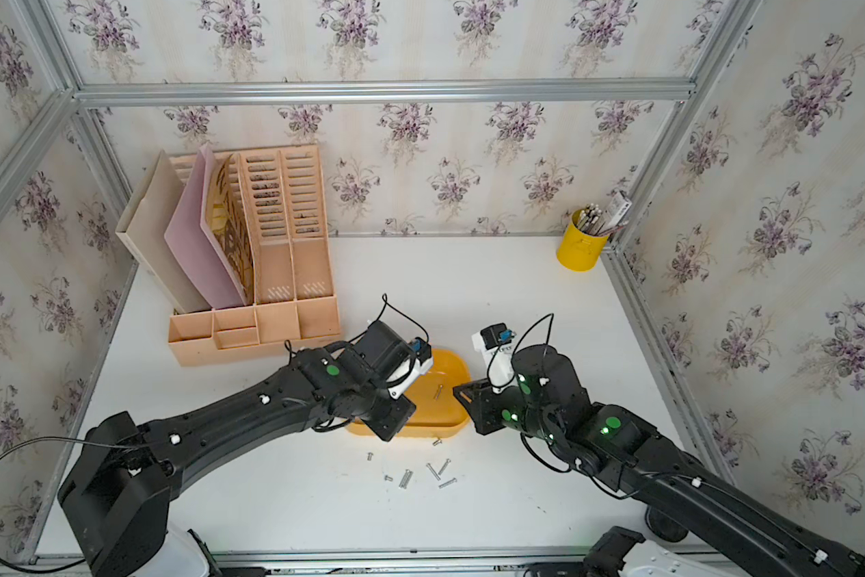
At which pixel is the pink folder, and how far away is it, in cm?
(217, 287), 97.4 cm
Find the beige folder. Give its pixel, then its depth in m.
(145, 224), 0.848 m
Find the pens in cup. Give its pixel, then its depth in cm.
(604, 222), 109.5 cm
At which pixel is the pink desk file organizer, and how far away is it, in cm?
(266, 224), 116.4 cm
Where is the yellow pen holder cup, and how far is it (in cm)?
(579, 249), 111.5 cm
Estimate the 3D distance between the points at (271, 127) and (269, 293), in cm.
35.8
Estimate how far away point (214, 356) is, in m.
0.95
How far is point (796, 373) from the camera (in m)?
0.80
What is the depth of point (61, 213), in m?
0.95
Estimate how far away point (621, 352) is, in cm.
105.4
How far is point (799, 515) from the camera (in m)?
0.78
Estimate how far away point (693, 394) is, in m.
1.02
